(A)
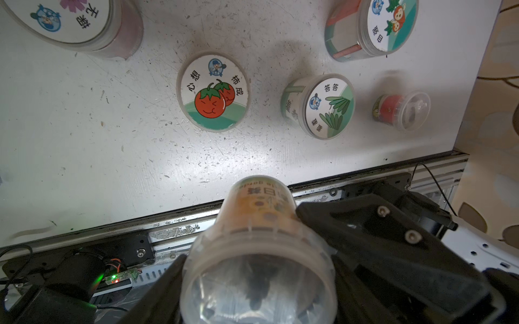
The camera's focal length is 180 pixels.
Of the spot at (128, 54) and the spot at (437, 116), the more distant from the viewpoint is the spot at (437, 116).
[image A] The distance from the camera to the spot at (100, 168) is 11 inches.
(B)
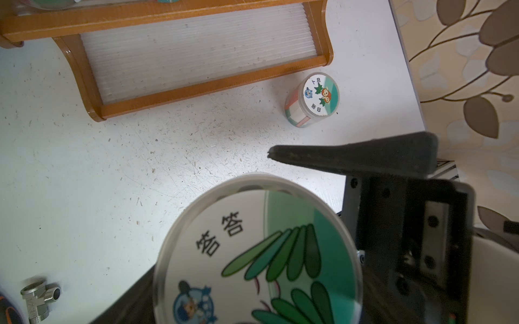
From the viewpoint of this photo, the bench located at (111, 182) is 13 inches away.
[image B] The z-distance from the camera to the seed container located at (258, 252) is 3 inches.
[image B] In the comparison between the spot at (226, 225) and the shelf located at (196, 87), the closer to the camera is the spot at (226, 225).
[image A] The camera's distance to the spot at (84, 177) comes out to 11 inches.
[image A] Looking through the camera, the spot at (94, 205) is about 11 inches away.
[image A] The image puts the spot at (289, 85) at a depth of 12 inches.
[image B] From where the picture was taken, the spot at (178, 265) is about 3 inches away.
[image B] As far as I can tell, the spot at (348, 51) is 18 inches from the camera.
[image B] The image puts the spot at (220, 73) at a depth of 15 inches.
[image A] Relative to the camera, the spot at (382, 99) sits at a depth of 14 inches.
